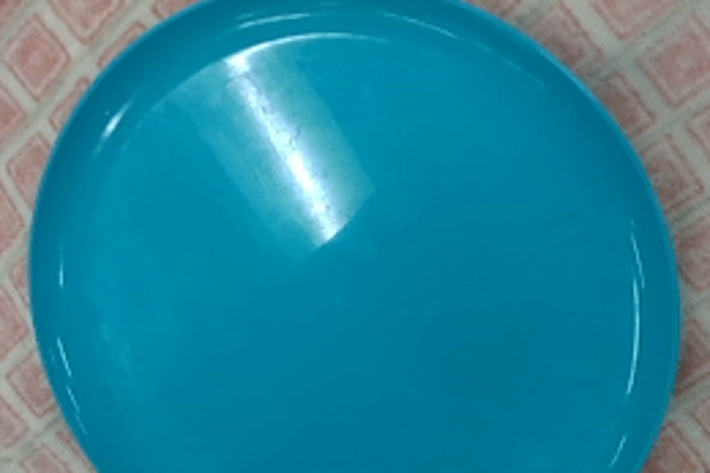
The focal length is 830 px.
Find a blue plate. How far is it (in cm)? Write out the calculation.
Pixel: (353, 280)
Endpoints: (34, 293), (675, 293)
Size in pixels = 675 - 34 = 641 px
Physical size ~ 17.5 cm
Depth = focal length * physical size / size in pixels = 830 * 17.5 / 641 = 22.7 cm
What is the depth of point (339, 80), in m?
0.22
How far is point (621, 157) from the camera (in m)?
0.20
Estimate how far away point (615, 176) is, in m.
0.20
